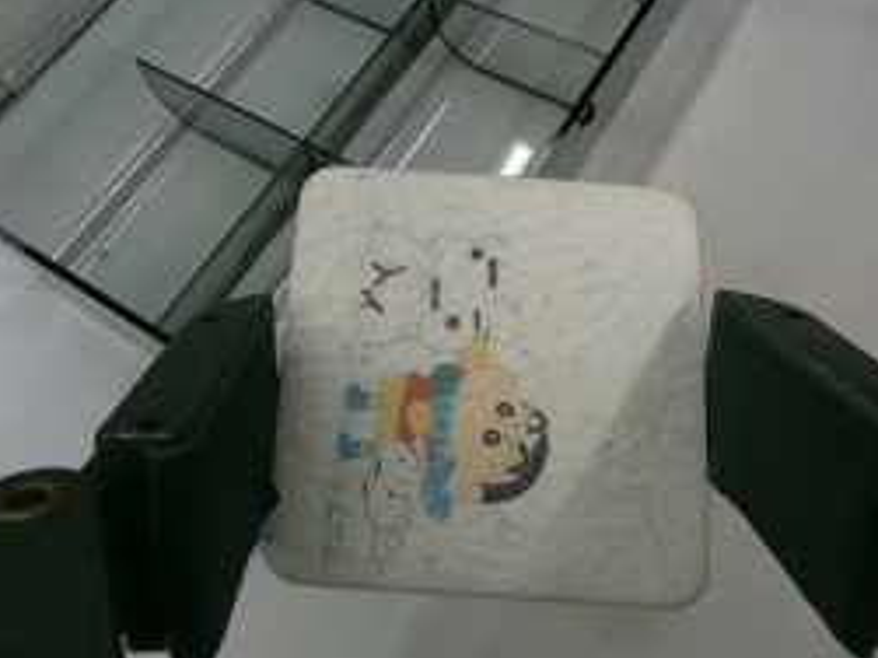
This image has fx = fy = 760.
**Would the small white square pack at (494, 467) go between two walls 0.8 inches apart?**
no

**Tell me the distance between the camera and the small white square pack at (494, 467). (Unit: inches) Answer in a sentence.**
The z-distance from the camera to the small white square pack at (494, 467) is 3.5 inches.

